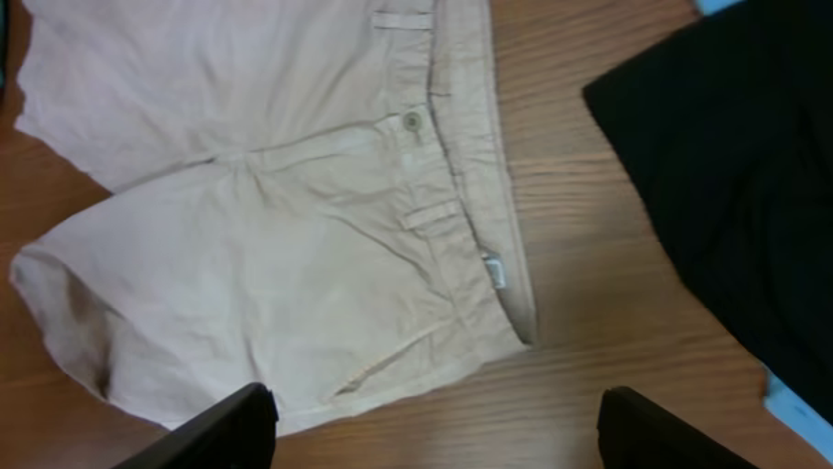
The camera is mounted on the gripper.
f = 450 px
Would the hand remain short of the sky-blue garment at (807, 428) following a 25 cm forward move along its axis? No.
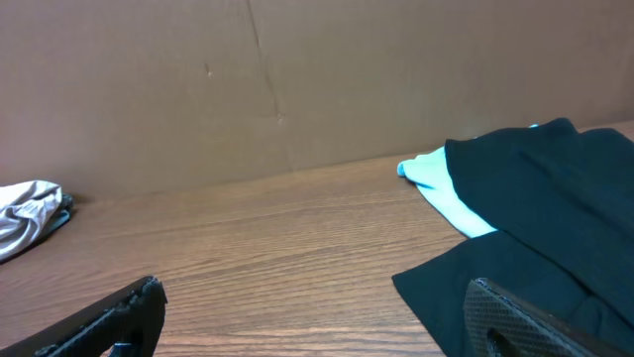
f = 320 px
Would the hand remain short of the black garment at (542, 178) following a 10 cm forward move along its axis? Yes.
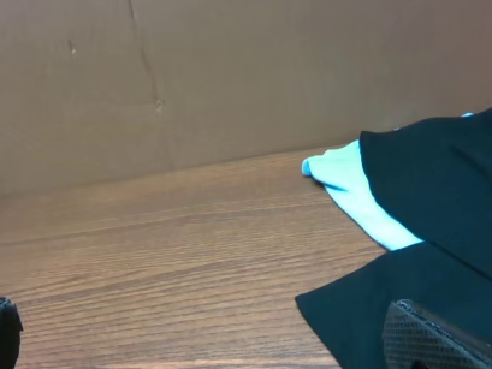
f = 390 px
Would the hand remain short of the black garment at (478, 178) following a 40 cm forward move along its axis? No.
